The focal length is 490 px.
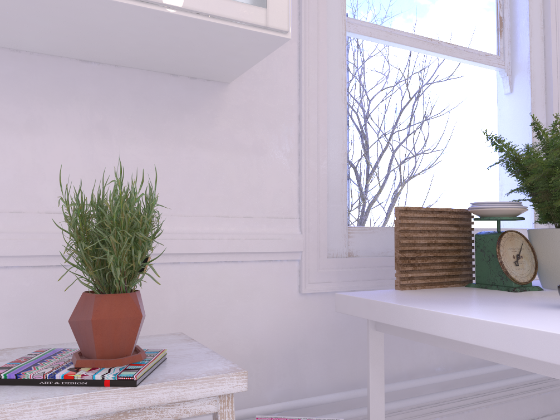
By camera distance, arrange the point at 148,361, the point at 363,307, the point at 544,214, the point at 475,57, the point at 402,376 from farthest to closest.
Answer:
the point at 475,57, the point at 402,376, the point at 544,214, the point at 363,307, the point at 148,361

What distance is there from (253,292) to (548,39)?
1.86 m

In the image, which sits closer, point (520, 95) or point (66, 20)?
point (66, 20)

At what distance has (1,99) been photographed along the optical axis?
1.22 m

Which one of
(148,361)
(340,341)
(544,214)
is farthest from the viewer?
(340,341)

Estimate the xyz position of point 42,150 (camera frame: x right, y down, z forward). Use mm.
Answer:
(-604, -152, 1256)

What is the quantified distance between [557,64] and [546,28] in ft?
0.59

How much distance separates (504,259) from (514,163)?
0.29 m

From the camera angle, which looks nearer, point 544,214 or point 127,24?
point 127,24

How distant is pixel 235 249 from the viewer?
57.7 inches

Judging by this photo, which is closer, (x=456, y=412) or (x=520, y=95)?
(x=456, y=412)

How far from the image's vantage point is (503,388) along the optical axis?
6.60 ft

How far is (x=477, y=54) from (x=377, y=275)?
1.19 meters

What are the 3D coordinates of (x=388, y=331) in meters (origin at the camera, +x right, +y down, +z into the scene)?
(0.28, 0.31, 1.27)

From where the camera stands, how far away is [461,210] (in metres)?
1.50

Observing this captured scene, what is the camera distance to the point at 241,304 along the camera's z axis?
1491 millimetres

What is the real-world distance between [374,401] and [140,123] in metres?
0.98

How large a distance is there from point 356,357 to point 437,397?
0.35 m

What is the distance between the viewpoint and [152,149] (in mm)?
1387

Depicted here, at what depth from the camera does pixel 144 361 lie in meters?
0.86

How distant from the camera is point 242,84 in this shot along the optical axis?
153 centimetres

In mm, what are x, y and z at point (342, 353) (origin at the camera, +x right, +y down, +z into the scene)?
(210, 481, 1654)

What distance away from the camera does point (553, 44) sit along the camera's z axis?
2.27 m
